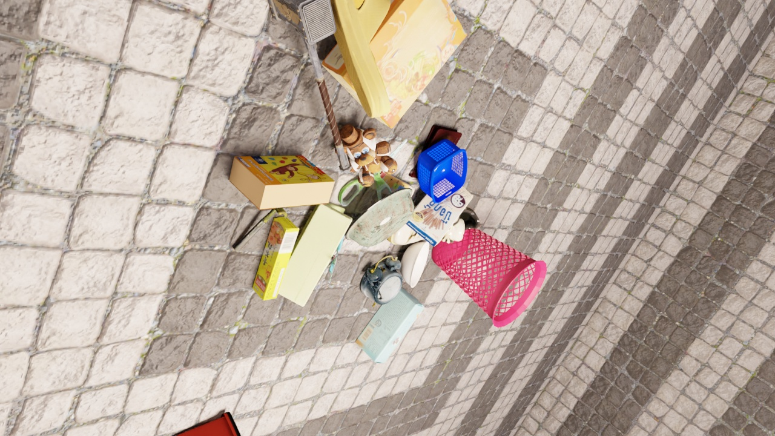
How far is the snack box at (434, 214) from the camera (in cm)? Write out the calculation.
Edge pixels: (464, 186), (422, 238)
Physical size across the line of sight ≈ 13.9 cm
Size in pixels = √((464 - 422)² + (238 - 186)²) = 67 px
Focal length ≈ 560 px
Distance from the camera = focal length × physical size / size in pixels = 560 × 13.9 / 67 = 116.2 cm
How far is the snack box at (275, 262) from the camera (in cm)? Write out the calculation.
Edge pixels: (287, 217), (263, 299)
Physical size across the line of sight ≈ 14.8 cm
Size in pixels = √((287 - 263)² + (299 - 217)²) = 85 px
Distance from the camera = focal length × physical size / size in pixels = 560 × 14.8 / 85 = 97.5 cm
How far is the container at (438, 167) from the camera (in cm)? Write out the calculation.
Edge pixels: (441, 140), (441, 201)
Physical size across the line of sight ≈ 12.4 cm
Size in pixels = 201 - 140 = 61 px
Distance from the camera = focal length × physical size / size in pixels = 560 × 12.4 / 61 = 113.8 cm
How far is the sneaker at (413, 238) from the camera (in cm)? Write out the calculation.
Edge pixels: (390, 242), (478, 217)
Physical size across the line of sight ≈ 20.0 cm
Size in pixels = √((478 - 390)² + (242 - 217)²) = 91 px
Distance from the camera = focal length × physical size / size in pixels = 560 × 20.0 / 91 = 123.1 cm
